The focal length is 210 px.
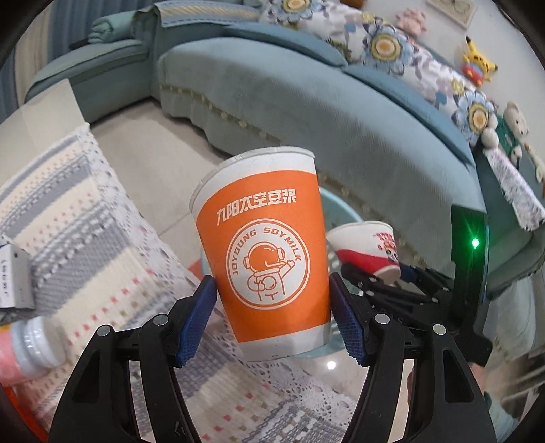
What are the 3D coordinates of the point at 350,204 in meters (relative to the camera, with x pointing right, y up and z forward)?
(0.239, 0.064, 0.617)

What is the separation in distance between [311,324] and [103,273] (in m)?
0.15

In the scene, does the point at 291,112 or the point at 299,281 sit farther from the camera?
the point at 291,112

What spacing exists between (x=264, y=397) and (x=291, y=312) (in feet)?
0.25

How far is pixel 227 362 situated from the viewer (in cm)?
11.3

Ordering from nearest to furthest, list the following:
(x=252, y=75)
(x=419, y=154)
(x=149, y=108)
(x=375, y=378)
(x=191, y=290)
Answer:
(x=375, y=378), (x=191, y=290), (x=419, y=154), (x=252, y=75), (x=149, y=108)

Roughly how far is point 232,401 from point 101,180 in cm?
22.9

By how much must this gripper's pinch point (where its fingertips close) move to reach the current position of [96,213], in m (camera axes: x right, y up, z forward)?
(-0.159, 0.045, 0.009)

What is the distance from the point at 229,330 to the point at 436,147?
0.72 metres

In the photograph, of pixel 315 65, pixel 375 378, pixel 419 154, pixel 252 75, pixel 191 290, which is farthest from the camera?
pixel 315 65

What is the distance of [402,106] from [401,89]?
0.332 ft

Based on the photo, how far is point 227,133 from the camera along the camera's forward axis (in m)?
0.71

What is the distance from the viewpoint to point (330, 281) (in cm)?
10.6

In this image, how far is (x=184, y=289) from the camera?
13.3cm

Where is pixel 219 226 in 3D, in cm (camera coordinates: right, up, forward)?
(-2.6, -0.1, 10.0)

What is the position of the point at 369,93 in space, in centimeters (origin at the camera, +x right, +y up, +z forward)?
(32.0, 43.5, 54.3)

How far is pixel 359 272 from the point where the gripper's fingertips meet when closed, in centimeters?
6.8

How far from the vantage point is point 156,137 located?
784mm

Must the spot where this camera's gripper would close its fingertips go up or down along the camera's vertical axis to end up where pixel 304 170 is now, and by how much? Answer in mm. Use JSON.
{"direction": "up", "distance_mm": 63}

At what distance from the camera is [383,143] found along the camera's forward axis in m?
0.45

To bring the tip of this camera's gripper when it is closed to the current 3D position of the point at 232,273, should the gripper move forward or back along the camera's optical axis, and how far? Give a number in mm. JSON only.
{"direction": "back", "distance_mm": 34}

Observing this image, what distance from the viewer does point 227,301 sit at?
10.1cm

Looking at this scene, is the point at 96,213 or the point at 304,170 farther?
the point at 96,213

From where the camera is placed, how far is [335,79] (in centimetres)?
52.9

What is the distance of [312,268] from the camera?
0.10 meters

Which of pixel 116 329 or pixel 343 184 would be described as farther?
pixel 343 184

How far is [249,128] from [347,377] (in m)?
0.83
